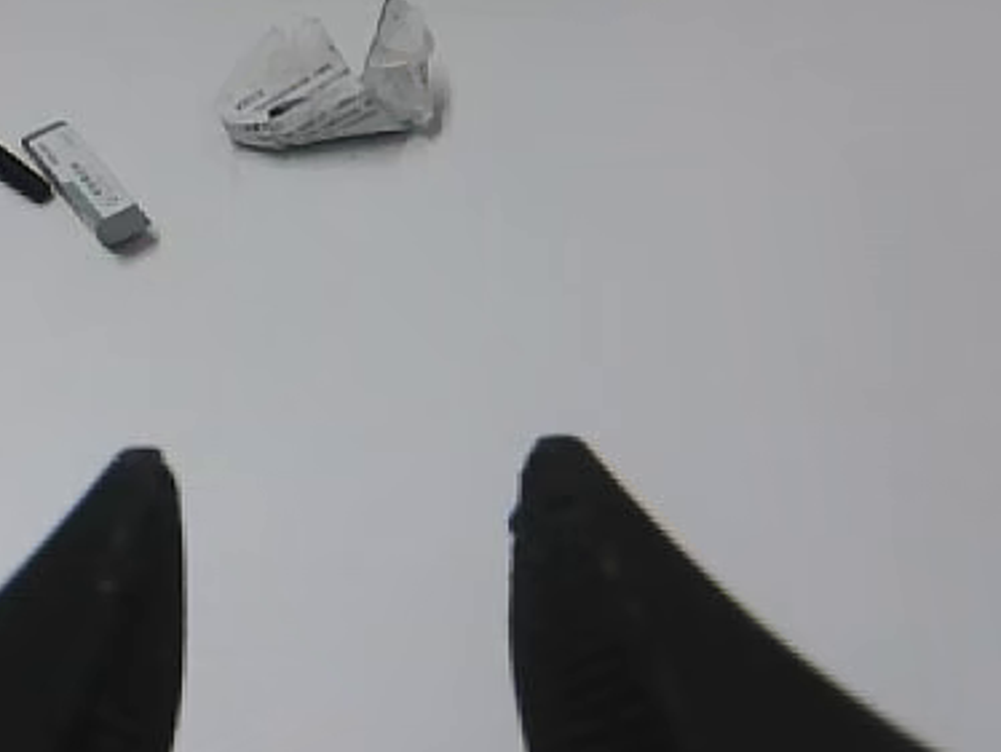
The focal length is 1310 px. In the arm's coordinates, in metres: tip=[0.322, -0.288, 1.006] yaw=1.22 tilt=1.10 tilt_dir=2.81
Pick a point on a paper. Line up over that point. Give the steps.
Paper: at (330, 81)
Spot straight below the gripper: below the image
Offset right in the image ≈ -0.009 m
Offset up in the image ≈ 0.263 m
Image right, in the arm's axes = (cos(yaw), sin(yaw)) = (cos(1.22), sin(1.22)) = (0.344, 0.939)
Image up, in the arm's axes = (-sin(yaw), cos(yaw)) = (-0.939, 0.344)
Move = offset right × image right + offset up × image up = -0.009 × (0.344, 0.939) + 0.263 × (-0.939, 0.344) = (-0.250, 0.082) m
Target = tip + move = (0.322, -0.288) + (-0.250, 0.082) = (0.072, -0.206) m
Length of the move = √((-0.250)² + 0.082²) = 0.263 m
Already lined up (within 0.02 m)? 0.263 ≥ 0.02, so no
